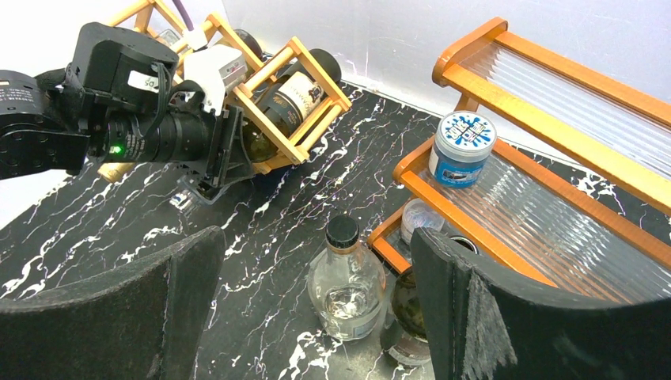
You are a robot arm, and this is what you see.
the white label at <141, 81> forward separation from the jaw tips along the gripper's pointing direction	7.1in
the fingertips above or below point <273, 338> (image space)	above
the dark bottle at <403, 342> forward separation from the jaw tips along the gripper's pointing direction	0.9in
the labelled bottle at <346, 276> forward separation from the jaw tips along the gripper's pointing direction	2.7in
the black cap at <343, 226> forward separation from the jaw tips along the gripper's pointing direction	3.2in
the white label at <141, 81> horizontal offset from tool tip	6.1in to the left
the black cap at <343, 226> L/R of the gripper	right
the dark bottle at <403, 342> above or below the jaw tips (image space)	below
